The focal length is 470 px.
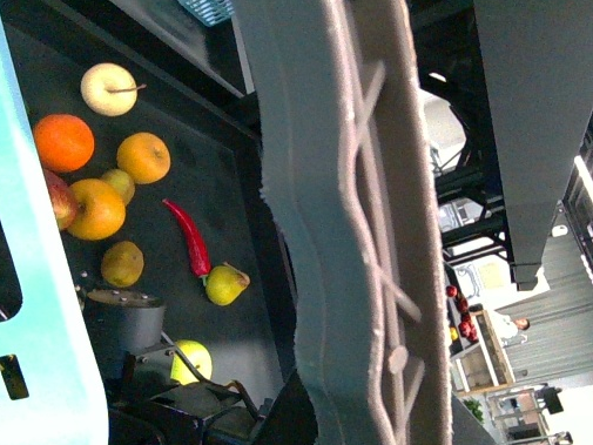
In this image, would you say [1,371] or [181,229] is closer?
[1,371]

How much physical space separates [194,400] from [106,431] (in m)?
0.102

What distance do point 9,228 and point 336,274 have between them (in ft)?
0.654

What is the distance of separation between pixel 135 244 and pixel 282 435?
2.258 feet

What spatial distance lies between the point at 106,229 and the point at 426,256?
0.605 metres

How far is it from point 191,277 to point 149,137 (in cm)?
24.2

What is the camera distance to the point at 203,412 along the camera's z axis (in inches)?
11.87

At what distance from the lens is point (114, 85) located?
704 mm

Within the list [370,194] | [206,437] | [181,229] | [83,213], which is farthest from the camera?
[181,229]

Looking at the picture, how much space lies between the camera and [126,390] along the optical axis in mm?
320

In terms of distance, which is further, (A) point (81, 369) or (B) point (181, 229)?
(B) point (181, 229)

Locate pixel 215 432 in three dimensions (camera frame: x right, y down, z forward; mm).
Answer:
(-51, 132, 290)

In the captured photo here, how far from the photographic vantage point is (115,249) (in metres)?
0.643

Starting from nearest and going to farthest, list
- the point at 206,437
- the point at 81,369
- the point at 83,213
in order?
the point at 81,369, the point at 206,437, the point at 83,213

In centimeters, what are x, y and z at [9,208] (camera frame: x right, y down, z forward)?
(-12.6, -0.6, 20.8)

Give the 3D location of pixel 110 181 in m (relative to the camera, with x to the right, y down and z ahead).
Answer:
(-0.261, -0.058, 0.668)

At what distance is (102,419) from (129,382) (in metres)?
0.104

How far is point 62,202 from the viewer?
55.3cm

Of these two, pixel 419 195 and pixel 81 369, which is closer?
pixel 419 195

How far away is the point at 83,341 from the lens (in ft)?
0.725

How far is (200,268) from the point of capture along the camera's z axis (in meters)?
0.805

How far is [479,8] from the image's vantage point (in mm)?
311

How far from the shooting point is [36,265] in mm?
211
